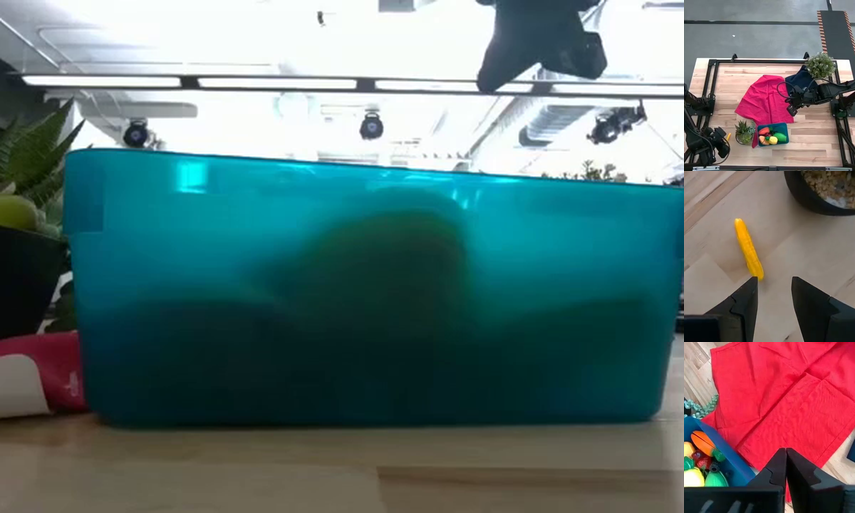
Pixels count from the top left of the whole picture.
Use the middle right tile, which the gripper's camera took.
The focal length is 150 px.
Projected onto the approach axis, the distance from the fingertips to the thin yellow stick seen at column 748, row 248 comes to 51 millimetres.
For the fingers to line up with the thin yellow stick seen at column 748, row 248, the hand should shift 25 millimetres to the left.
To be aimed dead at the thin yellow stick seen at column 748, row 248, I should move in my camera view up.
